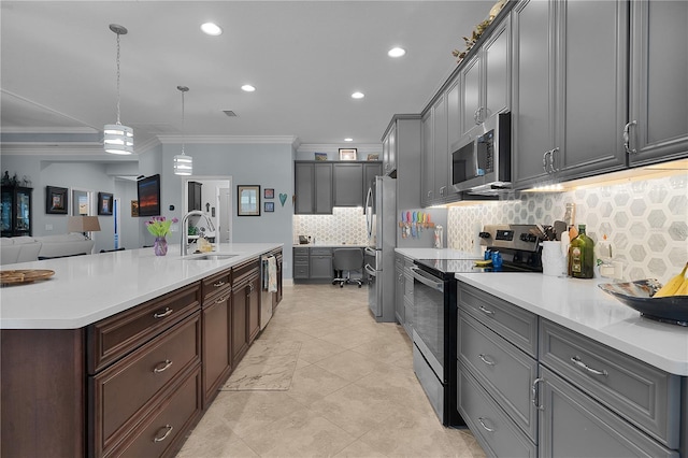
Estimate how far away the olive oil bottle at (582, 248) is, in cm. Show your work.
Opposite edges: (581, 224), (581, 278)
True span: about 27.9 cm
Span in pixels = 278 - 224 = 54 px
Focal length: about 340 px
Distance = focal length * true span / span in pixels = 340 * 27.9 / 54 = 175.7 cm
